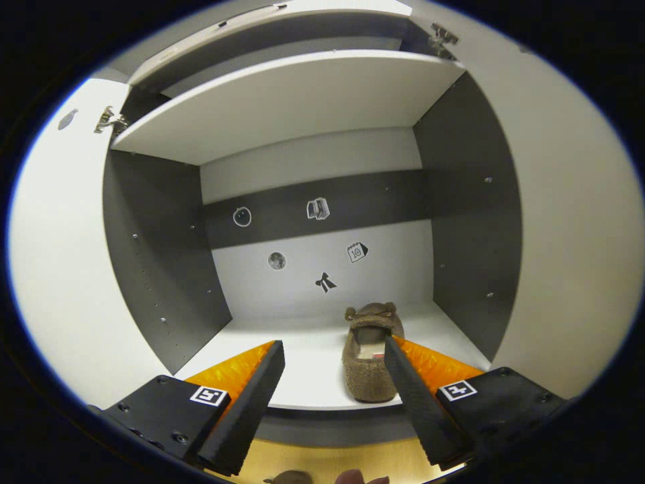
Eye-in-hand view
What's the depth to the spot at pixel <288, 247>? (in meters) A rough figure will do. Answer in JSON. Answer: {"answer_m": 0.46}
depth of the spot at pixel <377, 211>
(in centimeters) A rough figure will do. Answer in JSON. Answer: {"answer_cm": 43}
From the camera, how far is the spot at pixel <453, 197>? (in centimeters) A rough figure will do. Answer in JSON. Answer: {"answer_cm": 29}
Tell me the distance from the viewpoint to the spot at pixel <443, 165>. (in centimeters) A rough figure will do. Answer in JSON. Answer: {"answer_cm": 30}
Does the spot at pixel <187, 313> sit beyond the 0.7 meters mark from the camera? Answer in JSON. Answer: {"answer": false}
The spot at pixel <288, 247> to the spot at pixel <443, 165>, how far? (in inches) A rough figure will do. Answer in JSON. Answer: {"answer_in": 14}
